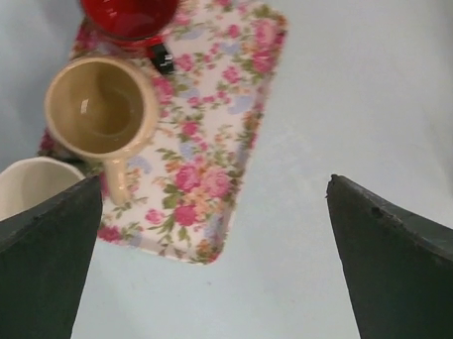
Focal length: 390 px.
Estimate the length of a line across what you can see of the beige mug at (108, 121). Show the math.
Real size ≈ 8.7 cm
Edges: (75, 153), (150, 83)
Size in pixels = √((150 - 75)² + (153 - 83)²) = 103 px
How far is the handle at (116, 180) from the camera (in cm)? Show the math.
Real size ≈ 4.2 cm
Edges: (114, 160), (119, 205)
Size in pixels = √((119 - 114)² + (205 - 160)²) = 45 px
Distance from the camera = focal length · real size / size in pixels = 390 · 4.2 / 45 = 36.4 cm
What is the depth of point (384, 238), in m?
0.098
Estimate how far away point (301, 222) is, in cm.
45.1
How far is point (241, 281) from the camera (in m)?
0.437
